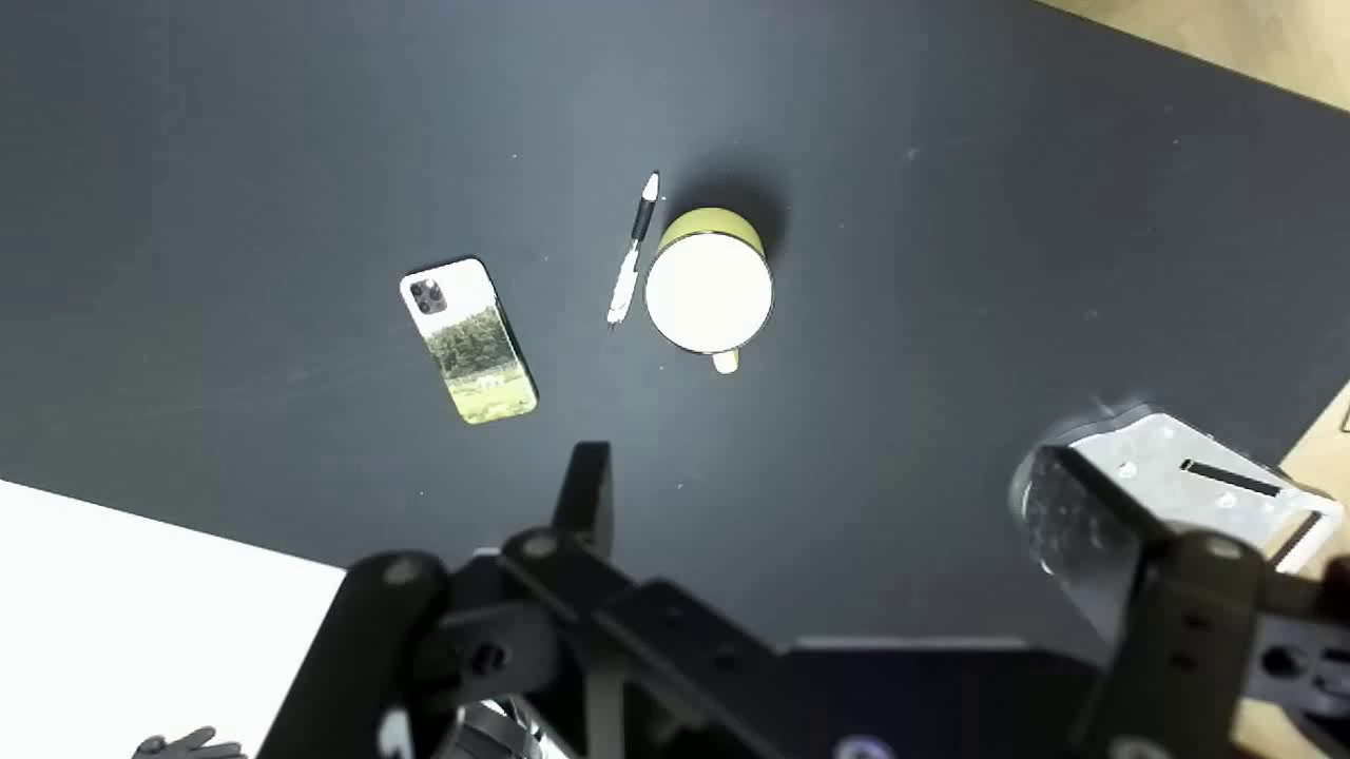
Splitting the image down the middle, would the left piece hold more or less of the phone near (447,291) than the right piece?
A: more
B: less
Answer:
A: more
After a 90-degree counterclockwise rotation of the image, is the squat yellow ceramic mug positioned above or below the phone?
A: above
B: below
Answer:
A: above
